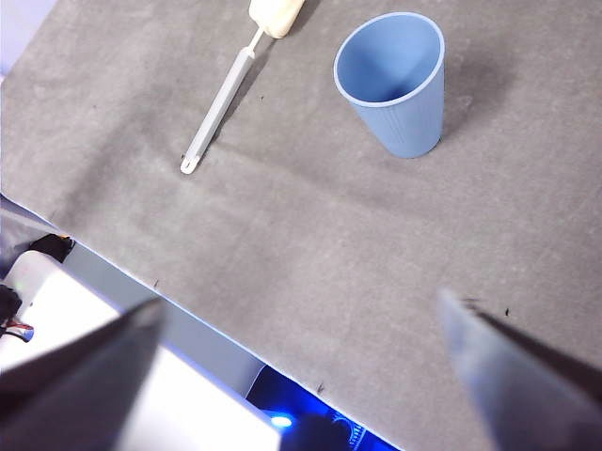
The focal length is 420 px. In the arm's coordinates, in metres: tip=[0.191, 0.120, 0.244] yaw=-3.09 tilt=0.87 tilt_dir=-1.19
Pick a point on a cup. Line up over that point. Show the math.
Cup: pixel (389, 61)
Going straight down, the gripper lands at: (411, 378)
Offset right in the image ≈ 0.016 m (measured parallel to the ground, though from here the point appears left of the landing spot)
Offset up in the image ≈ 0.253 m
Image right, in the arm's axes = (cos(yaw), sin(yaw)) = (cos(-3.09), sin(-3.09)) = (-0.999, -0.052)
Image up, in the arm's axes = (-sin(yaw), cos(yaw)) = (0.052, -0.999)
Move = offset right × image right + offset up × image up = 0.016 × (-0.999, -0.052) + 0.253 × (0.052, -0.999) = (-0.003, -0.254) m
Goal = tip + move = (0.191, 0.120) + (-0.003, -0.254) = (0.188, -0.134) m
Length of the move = √((-0.003)² + (-0.254)²) = 0.254 m
Lined up to begin with (within 0.02 m)? 0.254 ≥ 0.02, so no
